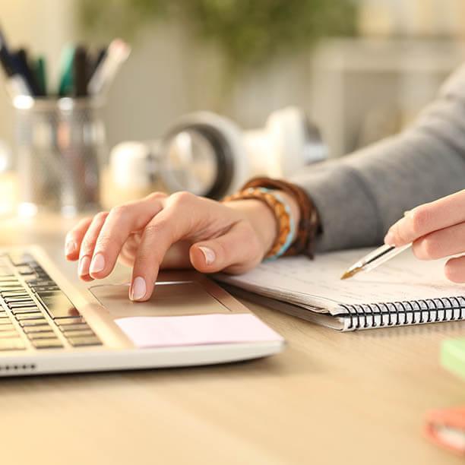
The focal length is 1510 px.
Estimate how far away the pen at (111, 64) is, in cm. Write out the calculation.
Edges: (126, 42), (89, 95)
Real size across the line of sight ≈ 5.8 cm
Apparent size = √((126 - 89)² + (95 - 42)²) = 65 px
Distance from the camera = focal length × real size / apparent size = 1510 × 5.8 / 65 = 134.7 cm
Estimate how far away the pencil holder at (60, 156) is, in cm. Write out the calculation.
Edges: (64, 98), (64, 214)
Real size across the line of sight ≈ 10.3 cm
Apparent size = 214 - 98 = 116 px
Distance from the camera = focal length × real size / apparent size = 1510 × 10.3 / 116 = 134.1 cm
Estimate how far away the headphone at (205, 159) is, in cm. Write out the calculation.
Edges: (109, 159), (328, 150)
Real size across the line of sight ≈ 20.5 cm
Apparent size = √((328 - 109)² + (159 - 150)²) = 219 px
Distance from the camera = focal length × real size / apparent size = 1510 × 20.5 / 219 = 141.3 cm
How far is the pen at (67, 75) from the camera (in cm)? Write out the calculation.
Edges: (69, 47), (65, 96)
Real size across the line of sight ≈ 4.4 cm
Apparent size = √((69 - 65)² + (96 - 47)²) = 49 px
Distance from the camera = focal length × real size / apparent size = 1510 × 4.4 / 49 = 135.6 cm
